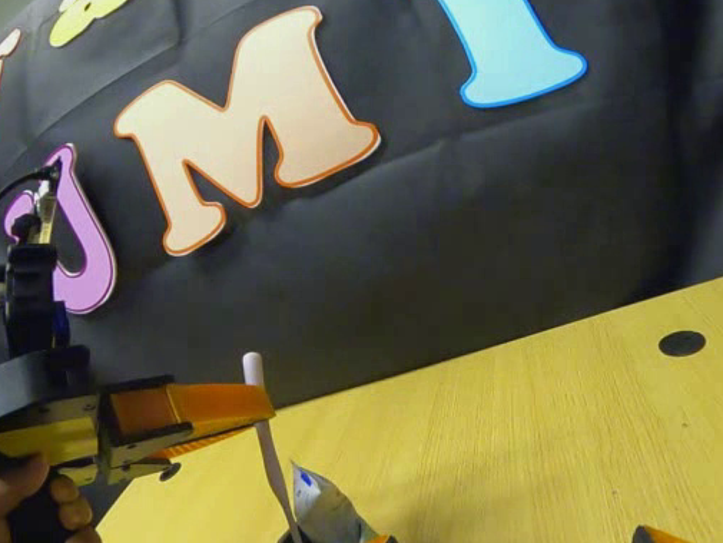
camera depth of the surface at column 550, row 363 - 47.7 centimeters
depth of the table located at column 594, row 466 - 29.0 centimeters
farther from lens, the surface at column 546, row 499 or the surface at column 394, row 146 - The surface at column 394, row 146
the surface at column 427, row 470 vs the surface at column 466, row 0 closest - The surface at column 427, row 470
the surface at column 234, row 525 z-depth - 43.7 centimeters
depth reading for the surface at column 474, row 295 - 60.7 centimeters
